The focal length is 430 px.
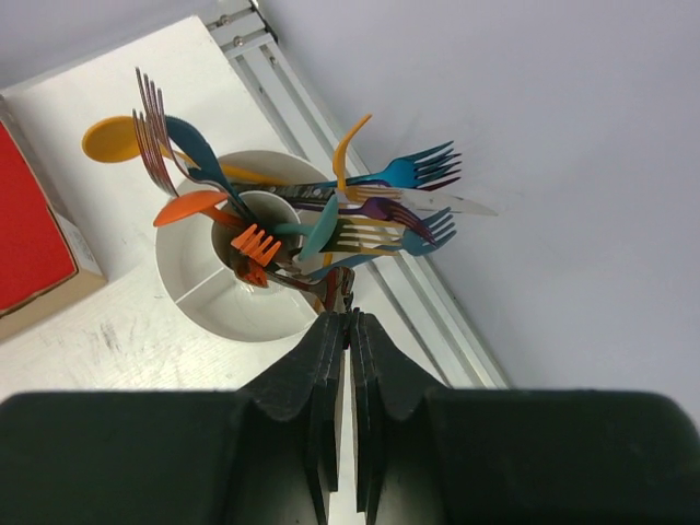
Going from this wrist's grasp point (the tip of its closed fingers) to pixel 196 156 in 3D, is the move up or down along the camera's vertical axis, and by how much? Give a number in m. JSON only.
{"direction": "up", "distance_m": 0.076}

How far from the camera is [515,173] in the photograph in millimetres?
286

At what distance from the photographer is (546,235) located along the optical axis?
29.4cm

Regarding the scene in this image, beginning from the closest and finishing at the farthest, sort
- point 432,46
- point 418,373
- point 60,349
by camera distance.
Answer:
point 418,373 < point 432,46 < point 60,349

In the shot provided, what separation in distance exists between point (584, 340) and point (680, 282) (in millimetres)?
108

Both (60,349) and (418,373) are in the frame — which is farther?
(60,349)

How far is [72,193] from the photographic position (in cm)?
39.6

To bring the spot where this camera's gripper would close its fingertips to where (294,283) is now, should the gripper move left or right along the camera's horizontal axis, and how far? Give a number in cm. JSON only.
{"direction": "left", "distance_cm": 2.9}

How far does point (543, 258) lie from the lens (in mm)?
309

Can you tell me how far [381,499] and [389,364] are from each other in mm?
31

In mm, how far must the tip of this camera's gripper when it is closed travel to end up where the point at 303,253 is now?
92

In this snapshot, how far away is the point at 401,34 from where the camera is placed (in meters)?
0.31

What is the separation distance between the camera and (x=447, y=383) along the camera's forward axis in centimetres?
41.7

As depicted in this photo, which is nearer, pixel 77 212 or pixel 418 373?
pixel 418 373

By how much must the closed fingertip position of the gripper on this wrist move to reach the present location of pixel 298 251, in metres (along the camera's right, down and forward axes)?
(-0.027, -0.025, 0.111)

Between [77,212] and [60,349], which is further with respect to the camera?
[77,212]

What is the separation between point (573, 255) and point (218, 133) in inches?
13.27

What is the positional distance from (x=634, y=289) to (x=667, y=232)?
4.9cm

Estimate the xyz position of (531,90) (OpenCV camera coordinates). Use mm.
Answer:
(102, -95, 239)

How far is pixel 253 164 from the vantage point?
1.120ft

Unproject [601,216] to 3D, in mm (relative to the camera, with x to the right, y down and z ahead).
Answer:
(144, -26, 243)

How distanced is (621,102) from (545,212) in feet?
0.31

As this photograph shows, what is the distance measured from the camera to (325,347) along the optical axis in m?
0.10

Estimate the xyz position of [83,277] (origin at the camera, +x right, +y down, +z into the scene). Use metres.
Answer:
(-0.211, 0.013, 0.340)

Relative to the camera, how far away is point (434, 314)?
1.450 feet

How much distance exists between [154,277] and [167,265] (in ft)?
0.29

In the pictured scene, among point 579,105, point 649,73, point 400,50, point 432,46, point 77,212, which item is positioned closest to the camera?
point 649,73
